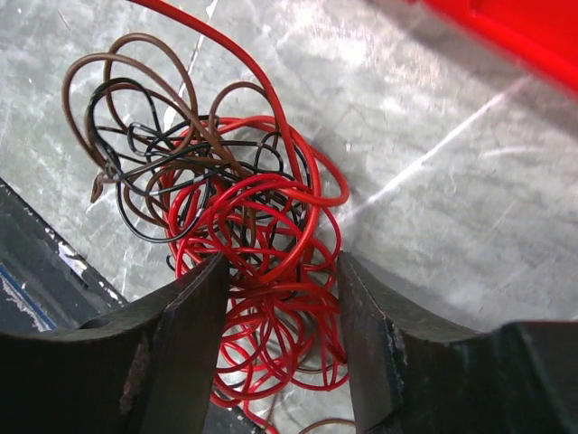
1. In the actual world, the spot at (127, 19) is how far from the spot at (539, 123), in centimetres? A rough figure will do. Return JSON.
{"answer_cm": 20}
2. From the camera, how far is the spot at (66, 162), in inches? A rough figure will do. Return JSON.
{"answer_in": 9}
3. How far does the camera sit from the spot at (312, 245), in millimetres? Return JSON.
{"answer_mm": 151}
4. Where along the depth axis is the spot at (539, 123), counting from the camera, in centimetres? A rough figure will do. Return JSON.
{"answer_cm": 12}
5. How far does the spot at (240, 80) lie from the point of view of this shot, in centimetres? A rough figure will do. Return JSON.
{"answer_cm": 17}
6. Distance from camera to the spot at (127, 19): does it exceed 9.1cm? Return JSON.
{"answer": true}
